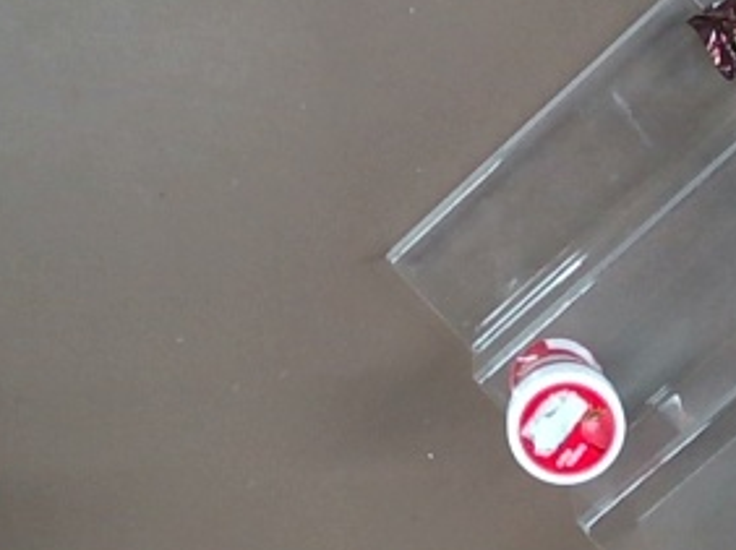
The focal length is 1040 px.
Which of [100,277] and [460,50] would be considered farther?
[100,277]

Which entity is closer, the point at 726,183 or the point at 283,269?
the point at 726,183

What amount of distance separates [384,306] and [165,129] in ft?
0.550

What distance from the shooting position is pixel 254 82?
624mm

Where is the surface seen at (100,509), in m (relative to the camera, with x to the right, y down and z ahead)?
(-0.167, 0.149, 0.679)

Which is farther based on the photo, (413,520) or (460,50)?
(413,520)

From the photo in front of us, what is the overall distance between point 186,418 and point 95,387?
5.9 centimetres

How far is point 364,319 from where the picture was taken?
638mm

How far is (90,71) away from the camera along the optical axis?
63.7 cm

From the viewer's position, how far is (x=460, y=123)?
0.612 meters

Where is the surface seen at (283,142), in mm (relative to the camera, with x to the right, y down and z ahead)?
(-50, -79, 627)

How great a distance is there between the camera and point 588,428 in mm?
434

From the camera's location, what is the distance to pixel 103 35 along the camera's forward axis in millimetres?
632

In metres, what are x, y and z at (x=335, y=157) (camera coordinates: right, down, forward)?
(-0.019, -0.070, 0.625)

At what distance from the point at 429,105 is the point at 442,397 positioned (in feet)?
0.584

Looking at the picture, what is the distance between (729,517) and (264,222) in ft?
1.051

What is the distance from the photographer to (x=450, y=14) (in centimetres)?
60.4

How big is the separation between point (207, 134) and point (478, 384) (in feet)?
0.726

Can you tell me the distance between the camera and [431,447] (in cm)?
64.3

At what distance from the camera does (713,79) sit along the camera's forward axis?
589 millimetres

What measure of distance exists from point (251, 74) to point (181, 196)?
8.5cm
